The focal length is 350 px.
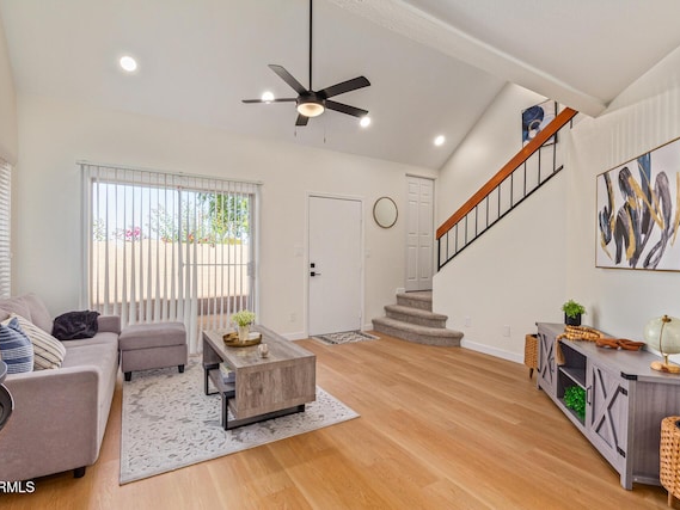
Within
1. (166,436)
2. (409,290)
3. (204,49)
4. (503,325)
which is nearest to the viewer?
(166,436)

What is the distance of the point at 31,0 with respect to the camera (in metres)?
2.94

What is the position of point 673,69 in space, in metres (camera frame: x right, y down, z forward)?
(2.13, -1.18, 2.30)

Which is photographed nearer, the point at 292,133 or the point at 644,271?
the point at 644,271

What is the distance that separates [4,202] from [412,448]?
13.5ft

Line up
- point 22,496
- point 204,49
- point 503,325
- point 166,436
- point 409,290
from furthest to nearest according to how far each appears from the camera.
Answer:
point 409,290, point 503,325, point 204,49, point 166,436, point 22,496

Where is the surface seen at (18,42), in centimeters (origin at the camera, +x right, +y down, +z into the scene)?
(-297, -196, 318)

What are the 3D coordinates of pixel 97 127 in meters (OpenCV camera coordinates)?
(-2.69, -1.41, 3.84)

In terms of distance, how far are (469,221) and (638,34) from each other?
3826 mm

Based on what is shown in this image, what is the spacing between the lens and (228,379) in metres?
2.64

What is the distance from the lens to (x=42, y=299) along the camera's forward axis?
3.61 metres

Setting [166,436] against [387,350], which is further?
[387,350]

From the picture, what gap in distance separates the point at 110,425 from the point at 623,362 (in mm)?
3491

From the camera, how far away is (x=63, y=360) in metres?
2.51

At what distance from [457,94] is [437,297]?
9.63ft

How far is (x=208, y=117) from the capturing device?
430 cm

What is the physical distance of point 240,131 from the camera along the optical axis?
462 centimetres

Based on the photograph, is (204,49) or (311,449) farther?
(204,49)

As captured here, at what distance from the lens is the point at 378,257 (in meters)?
5.95

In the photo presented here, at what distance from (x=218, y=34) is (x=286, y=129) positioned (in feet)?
4.87

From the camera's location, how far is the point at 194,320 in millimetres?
4312

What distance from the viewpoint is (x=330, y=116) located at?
15.6ft

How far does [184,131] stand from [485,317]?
4431 millimetres
